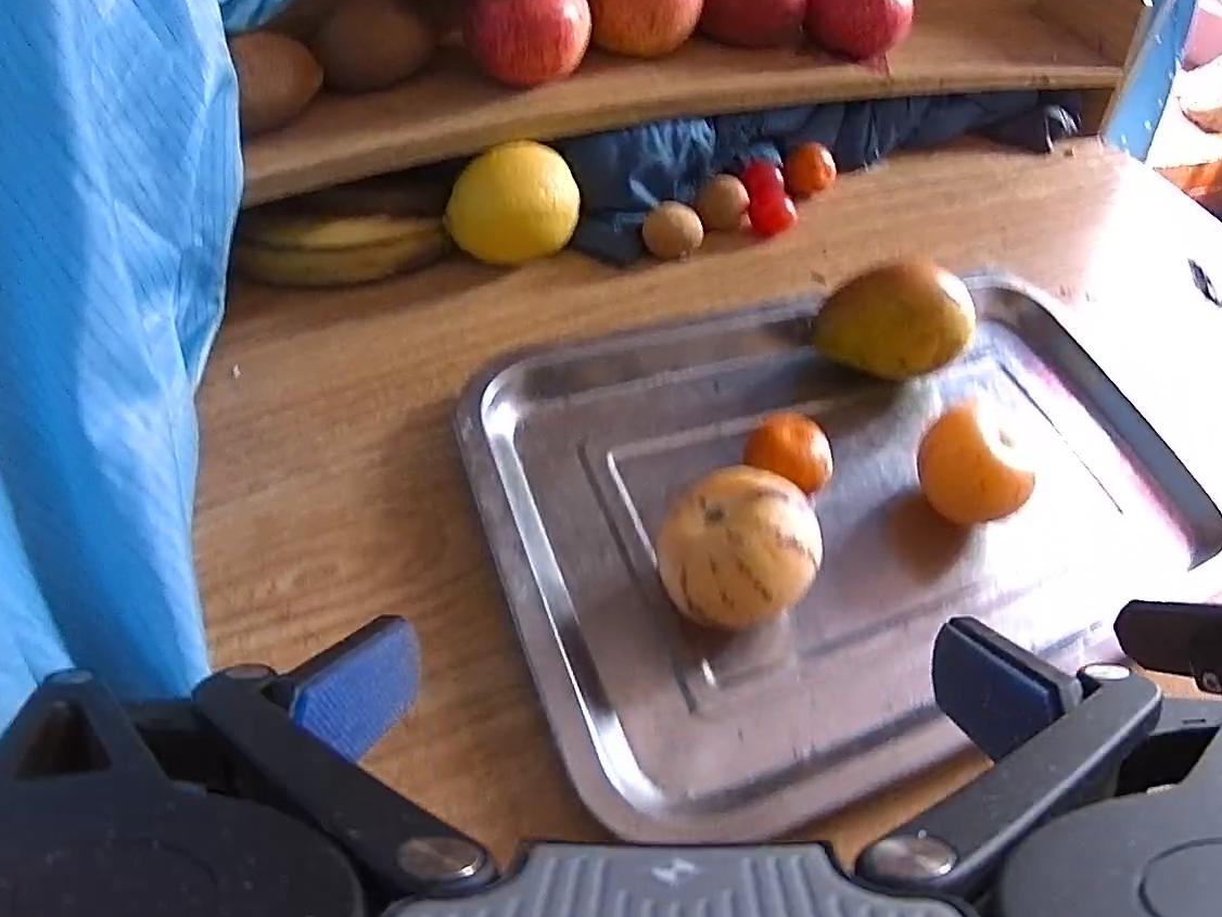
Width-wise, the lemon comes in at 6cm.
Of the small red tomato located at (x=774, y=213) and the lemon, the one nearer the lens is the lemon.
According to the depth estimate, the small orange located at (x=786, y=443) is 29cm from the camera.
